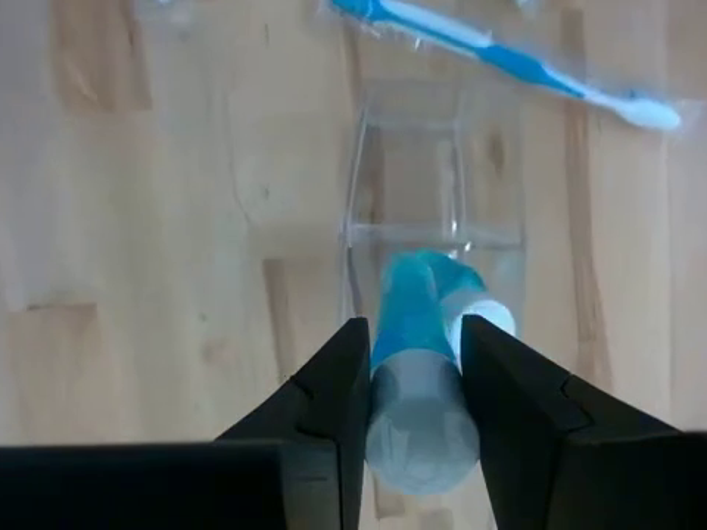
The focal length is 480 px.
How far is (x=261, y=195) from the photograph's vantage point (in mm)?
245

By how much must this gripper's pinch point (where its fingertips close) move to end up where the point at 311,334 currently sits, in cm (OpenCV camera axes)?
(-3.8, 1.9, 14.8)

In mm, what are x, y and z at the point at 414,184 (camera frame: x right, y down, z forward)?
(32, -42, 246)

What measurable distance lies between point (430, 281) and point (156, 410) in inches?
7.10

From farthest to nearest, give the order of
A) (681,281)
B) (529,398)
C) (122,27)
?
(681,281)
(122,27)
(529,398)

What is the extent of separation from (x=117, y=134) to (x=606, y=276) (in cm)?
26.4

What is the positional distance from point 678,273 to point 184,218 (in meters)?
0.267

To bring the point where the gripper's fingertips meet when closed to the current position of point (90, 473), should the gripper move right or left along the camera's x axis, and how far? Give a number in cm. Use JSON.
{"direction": "left", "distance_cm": 3.6}

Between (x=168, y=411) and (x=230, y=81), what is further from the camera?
(x=168, y=411)

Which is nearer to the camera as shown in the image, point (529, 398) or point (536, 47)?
point (529, 398)

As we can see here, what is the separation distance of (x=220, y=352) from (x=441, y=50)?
0.192 metres

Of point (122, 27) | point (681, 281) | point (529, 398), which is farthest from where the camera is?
point (681, 281)

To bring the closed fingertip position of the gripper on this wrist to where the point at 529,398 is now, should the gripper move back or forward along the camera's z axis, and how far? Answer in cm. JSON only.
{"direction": "back", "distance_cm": 4.1}

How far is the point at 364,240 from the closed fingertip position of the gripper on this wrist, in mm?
145

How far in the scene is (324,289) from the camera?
9.96 inches

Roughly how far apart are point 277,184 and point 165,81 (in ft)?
0.238

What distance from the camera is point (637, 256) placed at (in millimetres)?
254

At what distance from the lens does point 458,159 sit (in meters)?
0.245

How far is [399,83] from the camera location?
0.784 ft

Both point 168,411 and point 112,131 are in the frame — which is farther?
point 168,411

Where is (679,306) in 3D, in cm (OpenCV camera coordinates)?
(18.4, 2.4, 25.9)

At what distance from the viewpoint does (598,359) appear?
10.33 inches

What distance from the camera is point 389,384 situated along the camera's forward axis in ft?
0.302

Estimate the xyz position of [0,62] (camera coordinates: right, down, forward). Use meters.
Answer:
(-0.167, -0.096, 0.234)

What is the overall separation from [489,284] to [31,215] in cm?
23.6

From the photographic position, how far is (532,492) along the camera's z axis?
0.221 ft

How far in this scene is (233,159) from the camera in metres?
0.243
